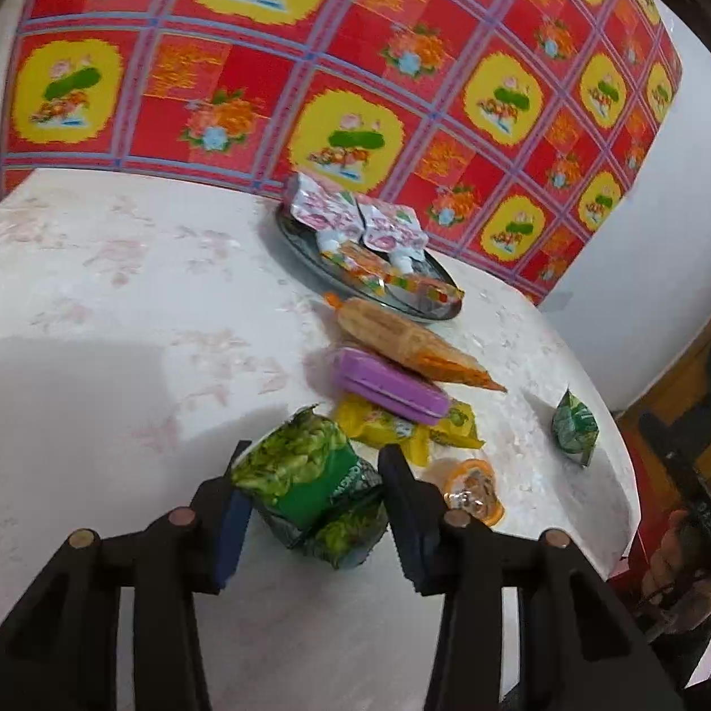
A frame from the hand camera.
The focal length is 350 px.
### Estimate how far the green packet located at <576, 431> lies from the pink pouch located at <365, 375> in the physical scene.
20.0 centimeters

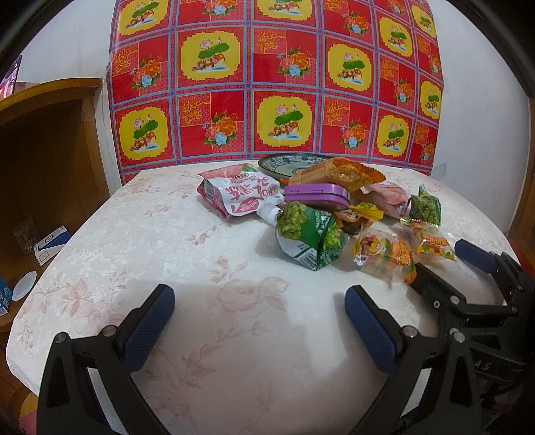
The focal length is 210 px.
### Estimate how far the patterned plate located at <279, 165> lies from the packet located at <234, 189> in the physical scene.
18.2 centimeters

